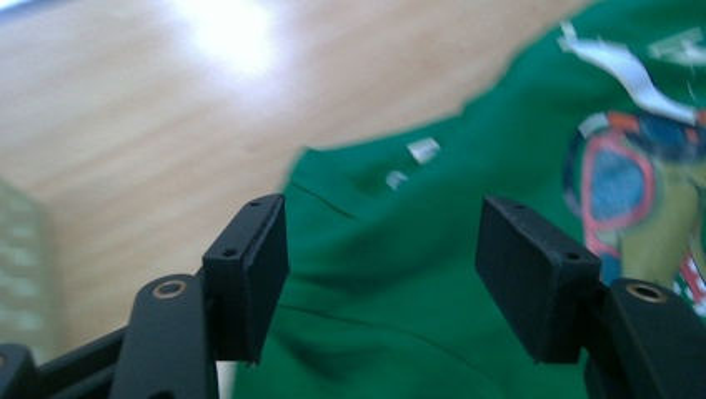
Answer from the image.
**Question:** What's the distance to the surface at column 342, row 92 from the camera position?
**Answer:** ~249 mm

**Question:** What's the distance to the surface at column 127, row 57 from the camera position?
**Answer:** ~264 mm

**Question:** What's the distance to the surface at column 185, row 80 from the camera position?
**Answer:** ~253 mm

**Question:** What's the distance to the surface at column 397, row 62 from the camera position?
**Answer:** ~259 mm

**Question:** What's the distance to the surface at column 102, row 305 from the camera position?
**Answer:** ~192 mm

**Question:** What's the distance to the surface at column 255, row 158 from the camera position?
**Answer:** ~229 mm

